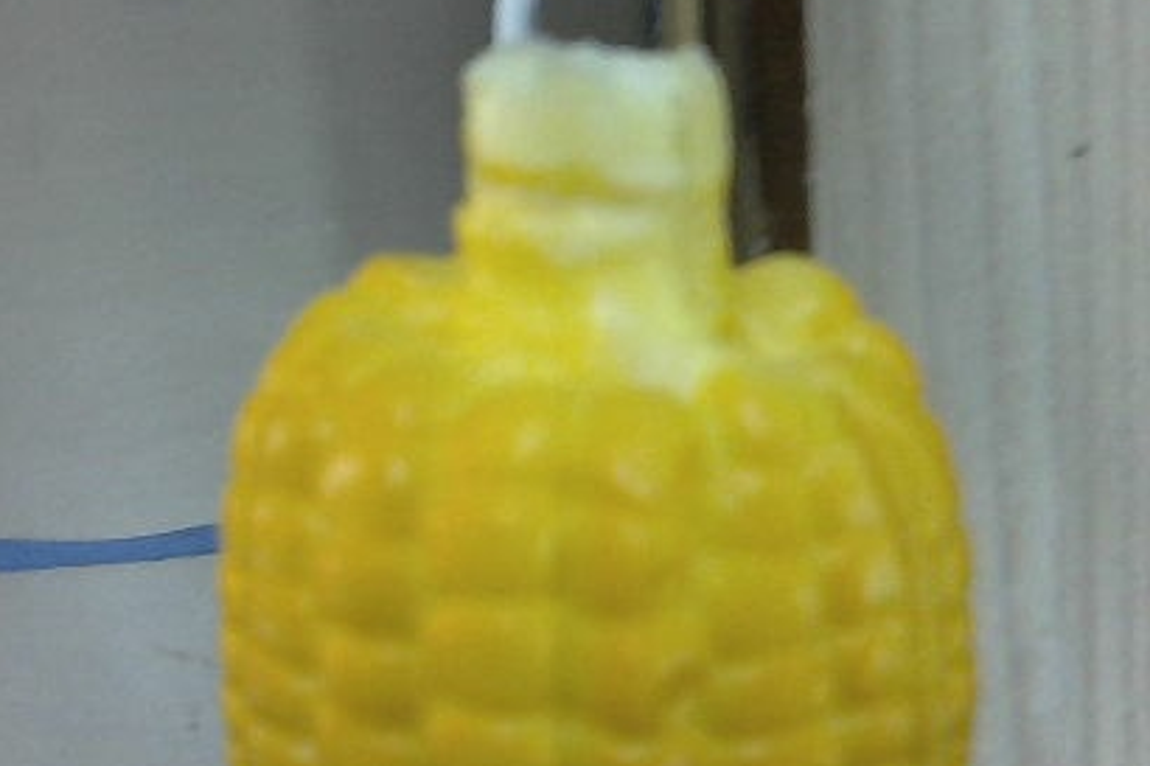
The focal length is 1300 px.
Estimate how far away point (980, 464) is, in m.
0.266
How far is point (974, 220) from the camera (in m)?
0.262
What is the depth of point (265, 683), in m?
0.102
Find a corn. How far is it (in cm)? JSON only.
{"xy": [596, 565], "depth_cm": 9.1}
